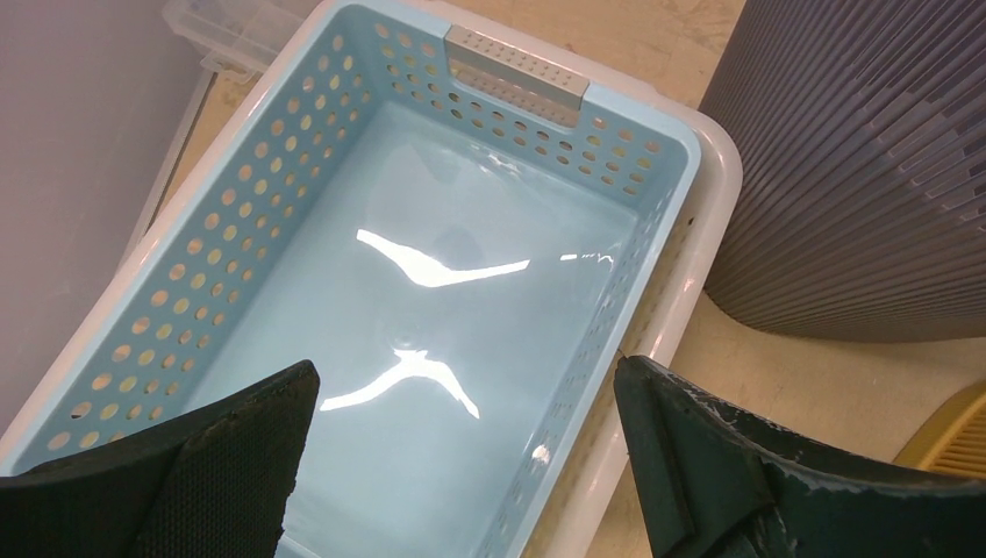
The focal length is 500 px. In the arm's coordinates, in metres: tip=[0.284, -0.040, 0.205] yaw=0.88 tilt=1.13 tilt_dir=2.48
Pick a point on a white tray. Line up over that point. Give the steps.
White tray: at (714, 222)
Going straight down, the gripper lands at: (499, 403)
Error right in the image ≈ 0.109 m
Error up in the image ≈ 0.083 m
Image right, in the arm's axes = (cos(yaw), sin(yaw)) = (cos(0.88), sin(0.88)) = (0.637, 0.771)
Image up, in the arm's axes = (-sin(yaw), cos(yaw)) = (-0.771, 0.637)
Move = error right × image right + error up × image up = 0.109 × (0.637, 0.771) + 0.083 × (-0.771, 0.637) = (0.005, 0.137) m
New position = tip + move = (0.284, -0.040) + (0.005, 0.137) = (0.289, 0.097) m
Distance to move = √(0.005² + 0.137²) = 0.137 m
Lined up before the move (within 0.02 m)? 0.137 ≥ 0.02, so no
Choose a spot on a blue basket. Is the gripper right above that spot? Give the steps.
Blue basket: at (233, 233)
Going straight down, the gripper lands at: (499, 403)
Error right in the image ≈ -0.142 m
Error up in the image ≈ 0.084 m
Image right, in the arm's axes = (cos(yaw), sin(yaw)) = (cos(0.88), sin(0.88)) = (0.637, 0.771)
Image up, in the arm's axes = (-sin(yaw), cos(yaw)) = (-0.771, 0.637)
Move = error right × image right + error up × image up = -0.142 × (0.637, 0.771) + 0.084 × (-0.771, 0.637) = (-0.155, -0.056) m
New position = tip + move = (0.284, -0.040) + (-0.155, -0.056) = (0.129, -0.096) m
Distance to move = √((-0.155)² + (-0.056)²) = 0.165 m
Lined up (within 0.02 m)? 0.165 ≥ 0.02, so no
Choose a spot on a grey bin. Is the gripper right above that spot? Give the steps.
Grey bin: at (862, 163)
Going straight down, the gripper lands at: (499, 403)
Error right in the image ≈ 0.135 m
Error up in the image ≈ 0.074 m
Image right, in the arm's axes = (cos(yaw), sin(yaw)) = (cos(0.88), sin(0.88)) = (0.637, 0.771)
Image up, in the arm's axes = (-sin(yaw), cos(yaw)) = (-0.771, 0.637)
Move = error right × image right + error up × image up = 0.135 × (0.637, 0.771) + 0.074 × (-0.771, 0.637) = (0.029, 0.151) m
New position = tip + move = (0.284, -0.040) + (0.029, 0.151) = (0.313, 0.111) m
Distance to move = √(0.029² + 0.151²) = 0.154 m
Lined up (within 0.02 m)? 0.154 ≥ 0.02, so no
